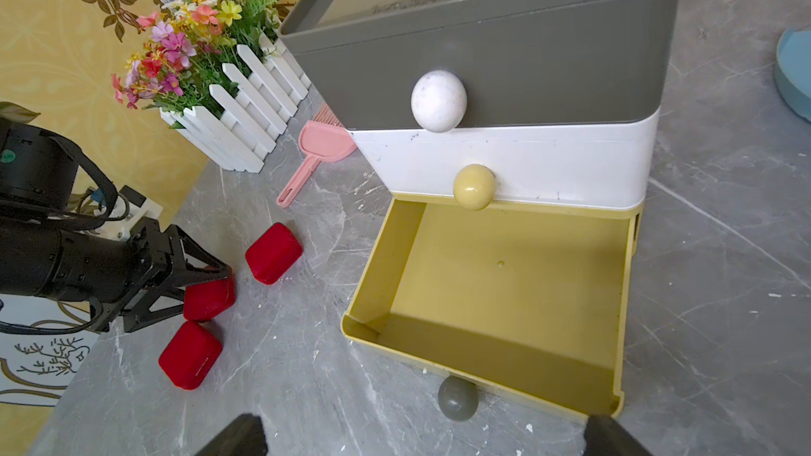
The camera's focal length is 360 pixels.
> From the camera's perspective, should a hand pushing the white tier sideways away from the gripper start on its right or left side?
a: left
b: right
a: left
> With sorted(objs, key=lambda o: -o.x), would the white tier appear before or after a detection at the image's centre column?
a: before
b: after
a: before
